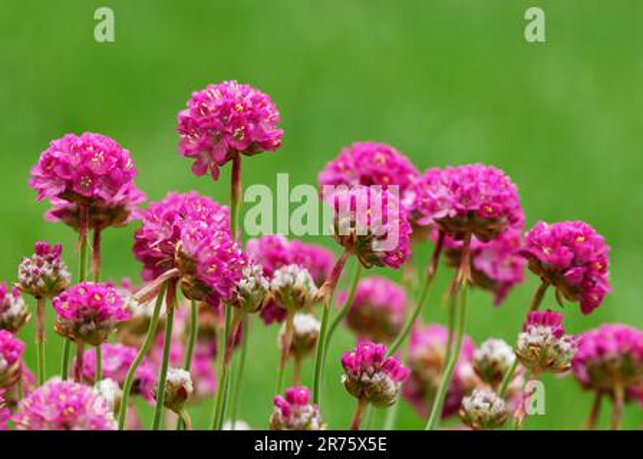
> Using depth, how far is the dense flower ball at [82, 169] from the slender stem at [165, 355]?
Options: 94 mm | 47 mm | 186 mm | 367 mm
47 mm
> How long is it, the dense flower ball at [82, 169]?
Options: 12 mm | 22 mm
22 mm
